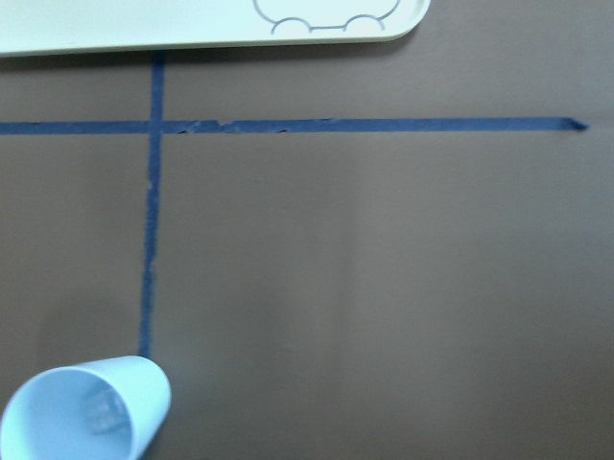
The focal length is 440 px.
(1) From the camera's point of view, is the surface at x=260, y=149 or the surface at x=34, y=401 farther away?
1: the surface at x=34, y=401
2: the surface at x=260, y=149
Solution: 2: the surface at x=260, y=149
(2) Depth to the surface at x=219, y=325, please.
1: 34 cm
2: 74 cm
3: 16 cm
Solution: 1: 34 cm
(3) Estimate how far from the lens the surface at x=272, y=190 is.
1: 69 cm
2: 35 cm
3: 134 cm
4: 261 cm
Solution: 2: 35 cm
(4) From the camera, how far is the surface at x=54, y=149?
1: 21 cm
2: 36 cm
Solution: 2: 36 cm
(5) Straight-line distance, the surface at x=252, y=413 to the surface at x=507, y=239?
1: 46 cm
2: 173 cm
3: 89 cm
4: 24 cm
Solution: 4: 24 cm
